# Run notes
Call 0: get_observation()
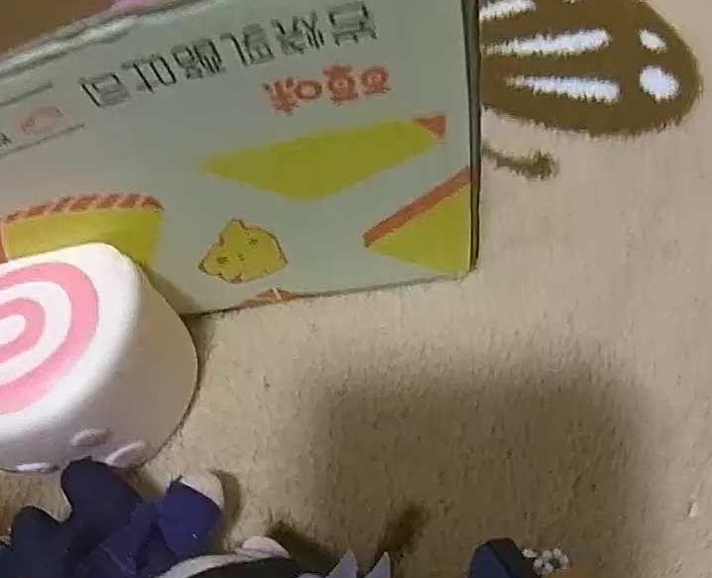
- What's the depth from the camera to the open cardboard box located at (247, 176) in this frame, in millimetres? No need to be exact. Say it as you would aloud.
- One hundred thirty-seven millimetres
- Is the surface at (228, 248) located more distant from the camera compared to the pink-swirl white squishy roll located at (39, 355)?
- Yes
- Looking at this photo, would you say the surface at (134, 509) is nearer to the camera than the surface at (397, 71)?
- No
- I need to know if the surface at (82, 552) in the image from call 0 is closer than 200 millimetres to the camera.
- Yes
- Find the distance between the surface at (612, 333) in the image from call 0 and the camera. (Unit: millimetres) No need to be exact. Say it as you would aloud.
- One hundred sixty-six millimetres
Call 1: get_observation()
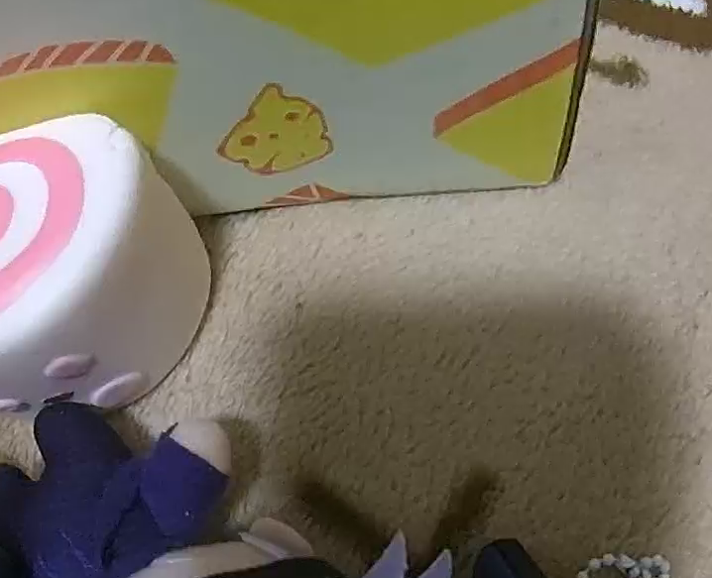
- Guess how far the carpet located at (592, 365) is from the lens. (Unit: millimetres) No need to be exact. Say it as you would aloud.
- One hundred twenty-four millimetres
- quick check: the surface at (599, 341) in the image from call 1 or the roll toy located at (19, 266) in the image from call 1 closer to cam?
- The roll toy located at (19, 266) in the image from call 1
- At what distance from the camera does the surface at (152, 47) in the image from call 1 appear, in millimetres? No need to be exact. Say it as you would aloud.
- Ninety-nine millimetres
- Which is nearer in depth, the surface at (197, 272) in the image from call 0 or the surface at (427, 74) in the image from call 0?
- The surface at (427, 74) in the image from call 0
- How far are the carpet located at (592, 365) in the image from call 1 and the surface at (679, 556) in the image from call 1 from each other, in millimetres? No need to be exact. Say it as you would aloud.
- Forty-four millimetres
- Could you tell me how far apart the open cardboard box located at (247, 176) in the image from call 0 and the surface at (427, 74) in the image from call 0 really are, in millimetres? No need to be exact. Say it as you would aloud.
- Forty-eight millimetres
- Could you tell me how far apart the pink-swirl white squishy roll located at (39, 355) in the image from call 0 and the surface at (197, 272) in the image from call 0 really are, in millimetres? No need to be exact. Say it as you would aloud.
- Fifty-two millimetres
